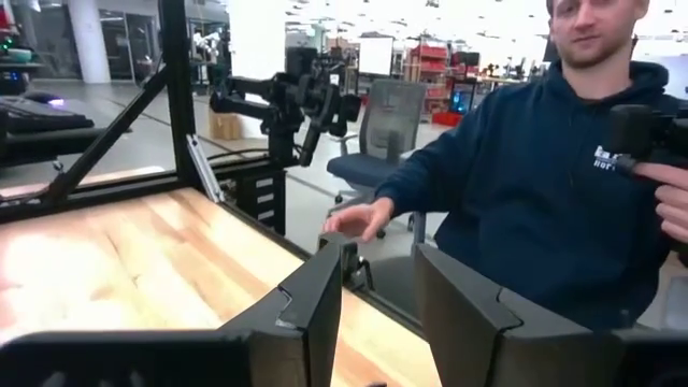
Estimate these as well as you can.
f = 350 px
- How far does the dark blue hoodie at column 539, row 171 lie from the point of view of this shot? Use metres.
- It's roughly 0.551 metres from the lens.
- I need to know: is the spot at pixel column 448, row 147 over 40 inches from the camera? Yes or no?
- no
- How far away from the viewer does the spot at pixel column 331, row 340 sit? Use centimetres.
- Approximately 8.3 centimetres.
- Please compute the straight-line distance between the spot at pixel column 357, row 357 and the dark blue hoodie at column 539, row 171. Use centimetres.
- I get 41.0 centimetres.
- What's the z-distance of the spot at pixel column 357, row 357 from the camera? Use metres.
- Roughly 0.352 metres.
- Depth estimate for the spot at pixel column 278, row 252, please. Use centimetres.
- About 54.6 centimetres from the camera.
